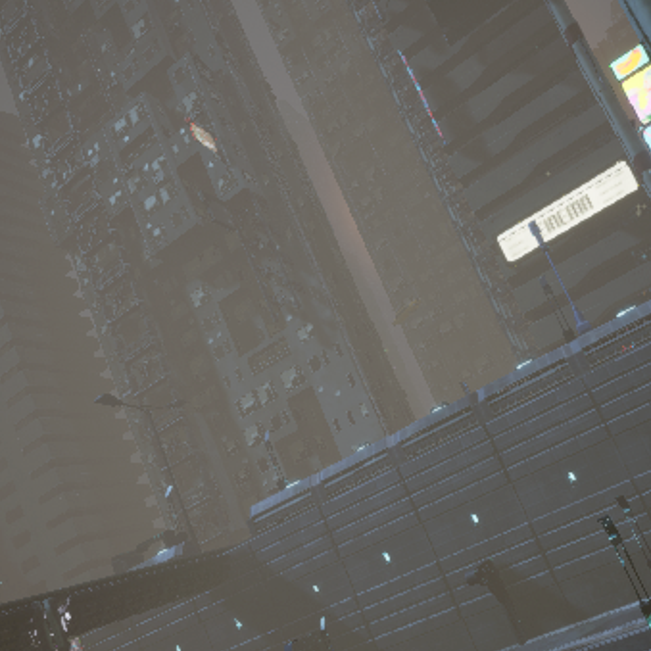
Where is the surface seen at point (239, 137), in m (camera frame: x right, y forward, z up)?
(-7.55, 64.51, 17.11)

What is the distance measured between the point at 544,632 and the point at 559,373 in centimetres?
1442

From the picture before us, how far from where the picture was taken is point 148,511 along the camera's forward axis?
77.5m

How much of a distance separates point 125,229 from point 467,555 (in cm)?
5017

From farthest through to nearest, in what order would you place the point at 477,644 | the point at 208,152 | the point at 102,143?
the point at 102,143
the point at 208,152
the point at 477,644

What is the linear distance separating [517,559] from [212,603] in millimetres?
21808

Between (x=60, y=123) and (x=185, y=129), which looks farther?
(x=60, y=123)

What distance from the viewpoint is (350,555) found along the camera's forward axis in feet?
120

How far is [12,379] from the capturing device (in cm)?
7641

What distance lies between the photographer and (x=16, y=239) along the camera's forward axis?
87.9m

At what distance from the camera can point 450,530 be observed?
111ft

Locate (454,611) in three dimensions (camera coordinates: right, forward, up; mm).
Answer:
(7313, 32526, -16476)

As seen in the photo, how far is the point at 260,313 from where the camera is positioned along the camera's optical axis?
2456 inches

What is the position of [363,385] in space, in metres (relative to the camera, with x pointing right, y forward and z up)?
(3.55, 54.28, -5.49)

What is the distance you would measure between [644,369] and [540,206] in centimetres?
1890

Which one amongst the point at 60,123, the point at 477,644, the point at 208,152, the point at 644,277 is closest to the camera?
the point at 477,644

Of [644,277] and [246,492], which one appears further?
[246,492]

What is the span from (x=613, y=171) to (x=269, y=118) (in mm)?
39459

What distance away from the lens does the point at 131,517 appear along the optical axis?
74.9 meters

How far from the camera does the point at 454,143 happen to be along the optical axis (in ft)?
166

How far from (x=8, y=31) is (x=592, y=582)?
8167cm

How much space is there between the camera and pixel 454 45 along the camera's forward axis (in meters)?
51.6

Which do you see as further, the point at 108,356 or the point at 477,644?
the point at 108,356
